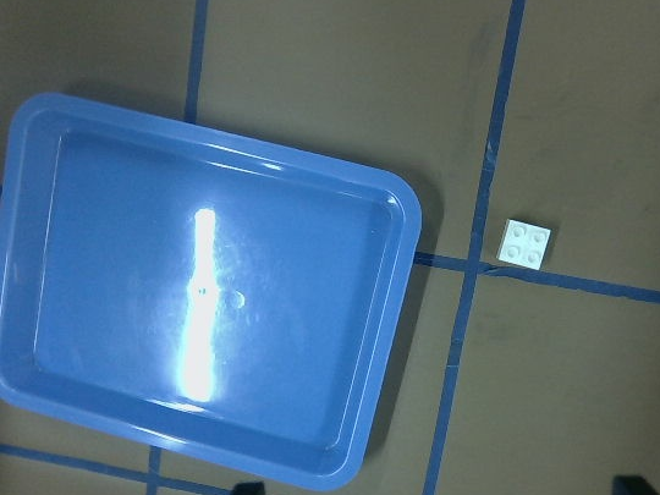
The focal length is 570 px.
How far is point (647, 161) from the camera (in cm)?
43.2
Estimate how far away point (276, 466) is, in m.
0.467
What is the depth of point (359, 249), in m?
0.463
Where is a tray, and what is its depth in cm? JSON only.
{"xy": [204, 280], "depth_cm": 48.0}
